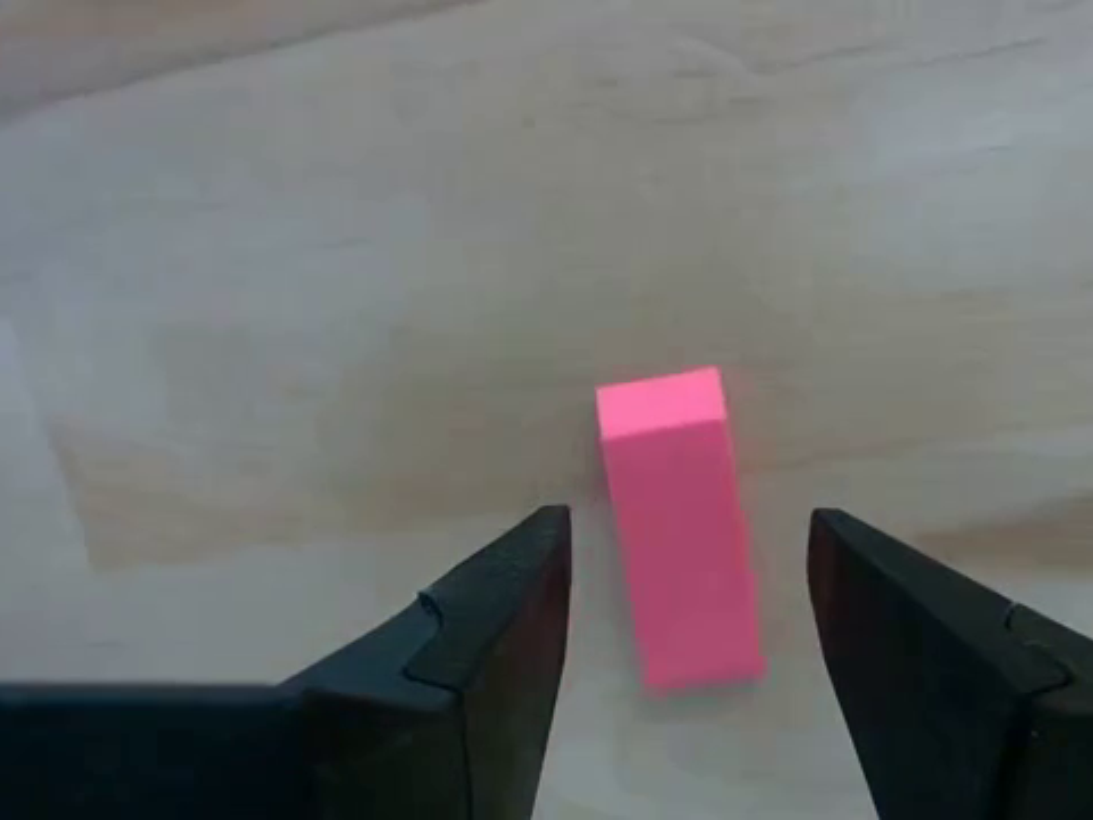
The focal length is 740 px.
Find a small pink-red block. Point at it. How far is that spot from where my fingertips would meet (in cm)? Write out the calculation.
Where the fingertips would meet: at (704, 545), depth ~ 11.0 cm
Small pink-red block: at (666, 488), depth ~ 11.2 cm
Ahead = object depth - fingertip depth = 11.2 - 11.0 = 0.2 cm
Right of the fingertips ~ -0.6 cm
Down from the fingertips ~ -0.8 cm
Straight-line distance = sqrt(ahead**2 + right**2 + down**2) = sqrt(0.2**2 + (-0.6)**2 + (-0.8)**2) = 1.0 cm
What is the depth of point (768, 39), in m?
0.106
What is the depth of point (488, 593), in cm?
7.5
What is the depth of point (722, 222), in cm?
11.3
